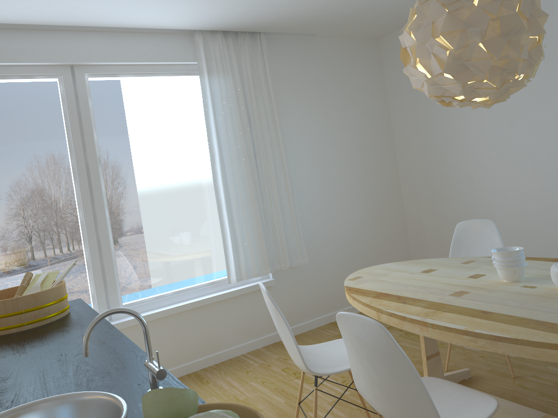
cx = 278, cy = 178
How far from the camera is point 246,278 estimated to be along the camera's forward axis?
395cm

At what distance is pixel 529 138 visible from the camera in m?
3.85

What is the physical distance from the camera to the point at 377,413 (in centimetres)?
232

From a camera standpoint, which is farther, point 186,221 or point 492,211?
point 492,211

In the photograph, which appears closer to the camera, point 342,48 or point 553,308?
point 553,308

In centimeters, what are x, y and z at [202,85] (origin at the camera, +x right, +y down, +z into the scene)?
(-63, -78, 400)

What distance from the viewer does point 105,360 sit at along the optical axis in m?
1.42

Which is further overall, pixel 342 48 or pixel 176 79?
pixel 342 48

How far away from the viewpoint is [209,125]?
400 centimetres

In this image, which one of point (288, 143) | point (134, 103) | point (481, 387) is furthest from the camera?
point (288, 143)

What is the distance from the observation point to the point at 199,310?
386cm

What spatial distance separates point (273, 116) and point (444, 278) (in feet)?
7.27

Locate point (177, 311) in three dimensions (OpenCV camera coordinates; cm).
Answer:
(-78, 102, 372)

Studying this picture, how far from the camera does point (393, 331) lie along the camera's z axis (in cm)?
402

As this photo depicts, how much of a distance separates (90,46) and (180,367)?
2.53m

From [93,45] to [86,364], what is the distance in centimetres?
280

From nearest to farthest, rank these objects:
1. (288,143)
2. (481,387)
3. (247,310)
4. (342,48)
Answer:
(481,387) < (247,310) < (288,143) < (342,48)

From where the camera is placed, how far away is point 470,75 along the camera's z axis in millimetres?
2051

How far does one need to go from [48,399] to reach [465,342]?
1437 mm

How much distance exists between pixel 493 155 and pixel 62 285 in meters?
3.51

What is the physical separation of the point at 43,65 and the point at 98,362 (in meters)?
2.72

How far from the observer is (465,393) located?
6.15 ft

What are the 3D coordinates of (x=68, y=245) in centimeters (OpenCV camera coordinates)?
(-152, 49, 349)
